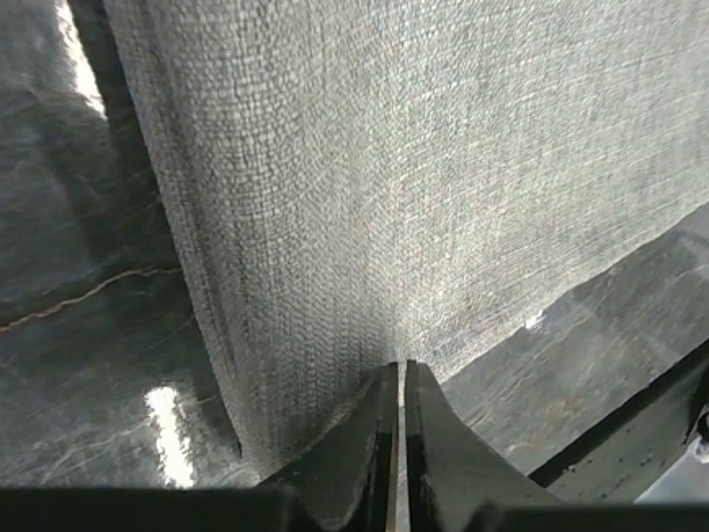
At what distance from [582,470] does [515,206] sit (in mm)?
211

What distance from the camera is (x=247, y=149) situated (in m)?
0.102

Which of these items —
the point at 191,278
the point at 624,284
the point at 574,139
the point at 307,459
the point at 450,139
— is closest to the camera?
the point at 307,459

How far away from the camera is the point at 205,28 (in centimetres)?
9.0

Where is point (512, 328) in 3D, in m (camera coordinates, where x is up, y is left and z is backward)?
(-0.018, -0.046, -0.183)

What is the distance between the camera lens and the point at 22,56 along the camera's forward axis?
84 millimetres

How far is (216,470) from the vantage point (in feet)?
0.465

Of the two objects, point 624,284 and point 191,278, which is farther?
point 624,284

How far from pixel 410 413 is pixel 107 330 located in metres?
0.053

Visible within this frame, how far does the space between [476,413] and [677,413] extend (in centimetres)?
24.3

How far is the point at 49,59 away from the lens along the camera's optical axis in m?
0.086

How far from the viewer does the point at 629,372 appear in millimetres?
293

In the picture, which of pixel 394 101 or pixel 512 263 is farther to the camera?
pixel 512 263

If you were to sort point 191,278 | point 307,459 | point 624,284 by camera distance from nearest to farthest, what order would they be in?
1. point 307,459
2. point 191,278
3. point 624,284

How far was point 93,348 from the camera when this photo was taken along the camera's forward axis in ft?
0.358

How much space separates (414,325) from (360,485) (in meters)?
0.078

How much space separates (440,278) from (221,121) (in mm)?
75

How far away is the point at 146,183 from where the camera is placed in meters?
0.102

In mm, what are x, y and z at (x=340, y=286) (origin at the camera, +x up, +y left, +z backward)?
(-4, 3, -130)

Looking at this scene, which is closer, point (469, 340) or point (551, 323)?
point (469, 340)

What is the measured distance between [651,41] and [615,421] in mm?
220

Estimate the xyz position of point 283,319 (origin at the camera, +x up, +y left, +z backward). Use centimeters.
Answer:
(-1.0, 1.3, -12.2)

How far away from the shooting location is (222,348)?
121 millimetres
